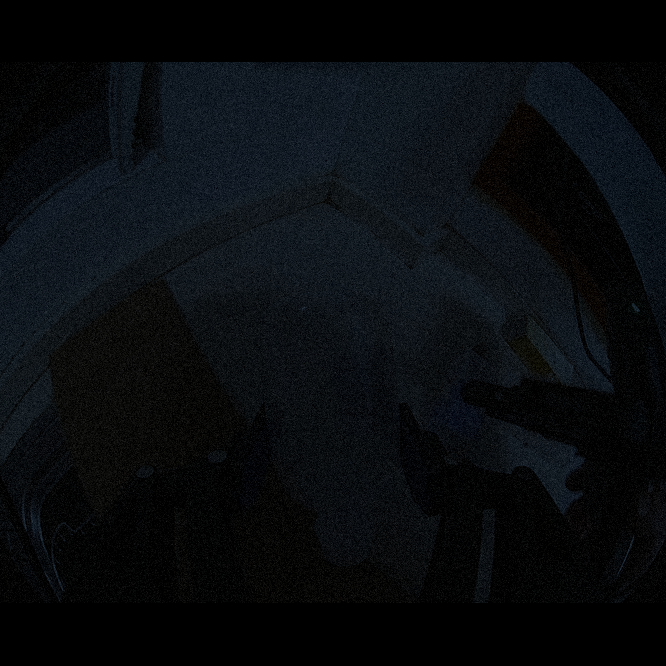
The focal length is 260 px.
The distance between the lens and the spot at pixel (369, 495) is 9.2 cm.
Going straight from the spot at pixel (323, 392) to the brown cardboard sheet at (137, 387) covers 16.5 cm.
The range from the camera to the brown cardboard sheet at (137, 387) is 15.9 cm.
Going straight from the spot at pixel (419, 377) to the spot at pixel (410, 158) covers 23.5 cm.
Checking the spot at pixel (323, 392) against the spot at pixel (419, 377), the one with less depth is the spot at pixel (323, 392).
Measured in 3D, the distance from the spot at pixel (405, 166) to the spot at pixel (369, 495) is 30.2 cm.
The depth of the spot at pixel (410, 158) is 21.8 cm.
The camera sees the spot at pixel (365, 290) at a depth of 26.1 cm.
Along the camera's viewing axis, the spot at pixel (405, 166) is 22.9 cm out.
